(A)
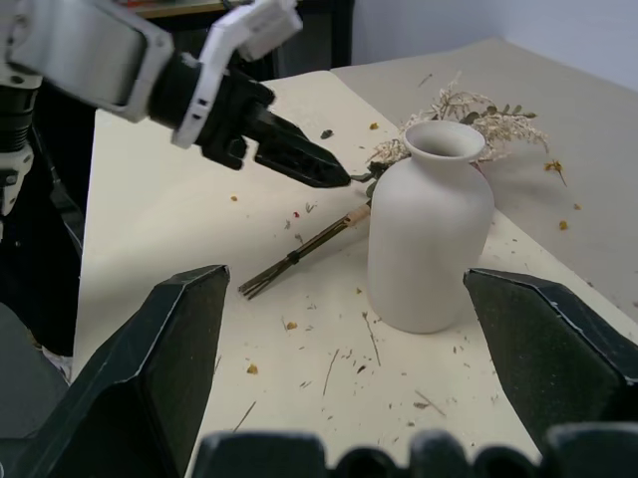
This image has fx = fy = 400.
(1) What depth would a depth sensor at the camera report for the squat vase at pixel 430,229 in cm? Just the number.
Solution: 22.8
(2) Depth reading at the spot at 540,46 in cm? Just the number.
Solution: 73.0
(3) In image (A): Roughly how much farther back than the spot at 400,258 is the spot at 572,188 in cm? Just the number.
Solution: 17.3
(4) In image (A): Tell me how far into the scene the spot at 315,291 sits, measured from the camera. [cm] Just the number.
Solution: 32.3
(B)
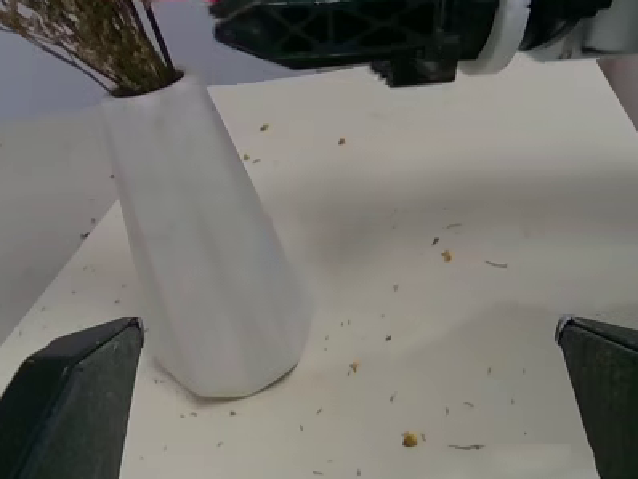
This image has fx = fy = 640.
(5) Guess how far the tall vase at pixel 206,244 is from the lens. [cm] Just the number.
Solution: 25.6
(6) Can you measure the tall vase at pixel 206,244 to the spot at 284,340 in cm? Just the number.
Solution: 6.3
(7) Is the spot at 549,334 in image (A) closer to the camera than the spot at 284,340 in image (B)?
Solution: Yes
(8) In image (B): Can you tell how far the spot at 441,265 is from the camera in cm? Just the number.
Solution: 35.4
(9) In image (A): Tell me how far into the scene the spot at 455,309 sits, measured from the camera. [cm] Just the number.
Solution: 27.9
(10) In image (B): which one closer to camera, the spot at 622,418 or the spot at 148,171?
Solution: spot at 622,418
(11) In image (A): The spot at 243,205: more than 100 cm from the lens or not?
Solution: No
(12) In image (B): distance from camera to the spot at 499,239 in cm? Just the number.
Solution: 36.5
